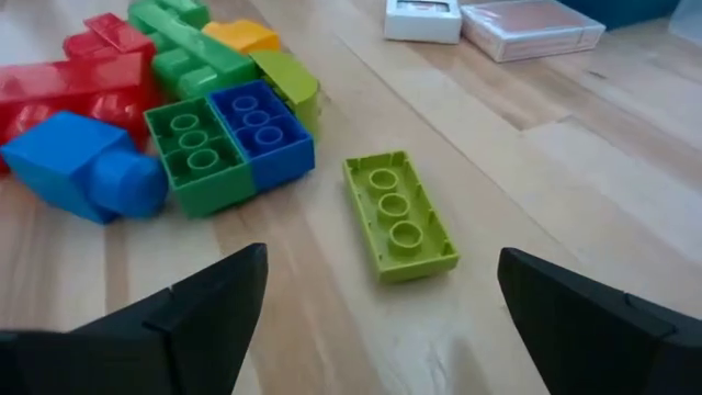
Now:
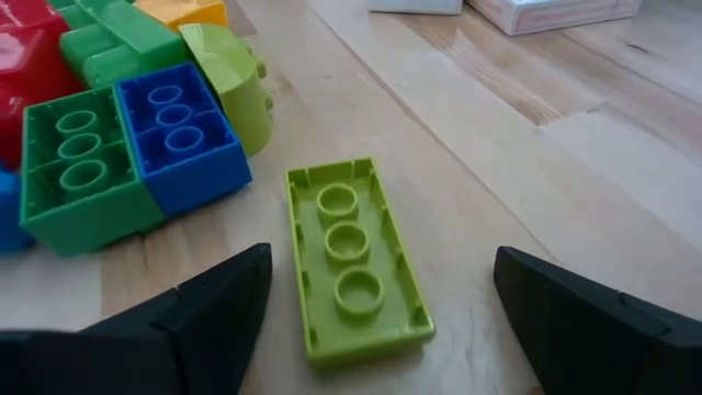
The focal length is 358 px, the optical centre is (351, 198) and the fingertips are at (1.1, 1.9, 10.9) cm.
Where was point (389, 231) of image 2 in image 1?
[422, 199]
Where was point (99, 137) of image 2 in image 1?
[205, 133]
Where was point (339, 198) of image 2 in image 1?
[383, 178]
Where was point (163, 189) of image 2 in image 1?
[261, 170]
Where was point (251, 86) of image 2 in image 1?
[314, 98]
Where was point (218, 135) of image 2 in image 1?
[292, 133]
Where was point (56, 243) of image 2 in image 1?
[188, 207]
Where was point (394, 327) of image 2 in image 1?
[430, 257]
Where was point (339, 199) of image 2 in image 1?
[383, 179]
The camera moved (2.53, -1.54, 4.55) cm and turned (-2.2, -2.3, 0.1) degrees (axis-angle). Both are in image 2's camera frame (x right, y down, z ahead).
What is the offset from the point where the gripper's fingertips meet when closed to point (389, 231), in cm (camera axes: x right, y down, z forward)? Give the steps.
In image 1: (422, 199)
Lens distortion: small
With the camera's turn undone = (422, 199) rotated by (2.2, 2.3, -0.1) degrees = (437, 185)
Parallax in x = 437 − 389 = 48 px
Pixels from centre = 437 − 351 = 86 px
Depth = (focal length × move right − pixels from centre × move ahead) ÷ parallax = (358 × 2.53 − 86 × 4.55) ÷ 48 = (905.74 − 391.3) ÷ 48 = 514.44 ÷ 48 = 10.7 cm
Right of the camera = (x − centre x) × depth ÷ focal length = (389 − 351) × 10.7 ÷ 358 = 1.1 cm
Down from the camera = (y − centre y) × depth ÷ focal length = (231 − 198) × 10.7 ÷ 358 = 1.0 cm
From the fingertips = (right, down, depth) − fingertips = (1.1, 1.0, 10.7) − (1.1, 1.9, 10.9) = (0.0, -0.9, -0.2) cm
Between the fingers? yes
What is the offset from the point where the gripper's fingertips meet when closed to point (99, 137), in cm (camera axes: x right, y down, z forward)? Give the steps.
In image 1: (205, 133)
Lens distortion: small
With the camera's turn undone = (205, 133) rotated by (2.2, 2.3, -0.1) degrees = (220, 120)
Parallax in x = 220 − 99 = 121 px
Pixels from centre = 220 − 351 = -131 px
Depth = (focal length × move right − pixels from centre × move ahead) ÷ parallax = (358 × 2.53 − (-131) × 4.55) ÷ 121 = (905.74 − (-596.05)) ÷ 121 = 1501.79 ÷ 121 = 12.4 cm
Right of the camera = (x − centre x) × depth ÷ focal length = (99 − 351) × 12.4 ÷ 358 = -8.7 cm
Down from the camera = (y − centre y) × depth ÷ focal length = (137 − 198) × 12.4 ÷ 358 = -2.1 cm
From the fingertips = (right, down, depth) − fingertips = (-8.7, -2.1, 12.4) − (1.1, 1.9, 10.9) = (-9.8, -4.0, 1.5) cm
Between the fingers? no
